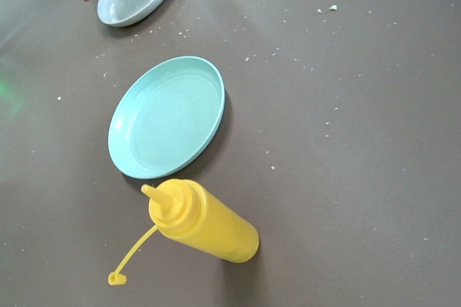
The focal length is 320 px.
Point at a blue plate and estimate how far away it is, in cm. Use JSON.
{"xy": [166, 119], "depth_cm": 48.2}
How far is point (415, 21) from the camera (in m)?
0.35
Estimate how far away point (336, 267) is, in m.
0.31
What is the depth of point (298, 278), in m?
0.32
